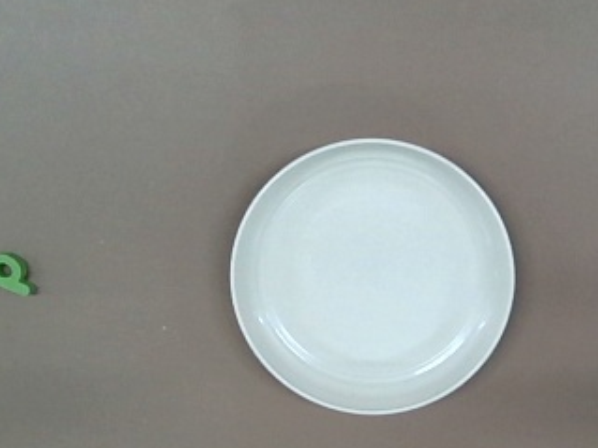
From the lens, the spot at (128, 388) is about 22.3 in away.
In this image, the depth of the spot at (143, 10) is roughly 20.5 in.
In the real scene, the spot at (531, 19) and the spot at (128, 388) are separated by 15.5 in, point to point.
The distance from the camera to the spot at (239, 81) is 20.4 in.
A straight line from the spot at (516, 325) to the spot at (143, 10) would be 13.2 in long.
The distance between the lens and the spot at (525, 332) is 20.4 in.
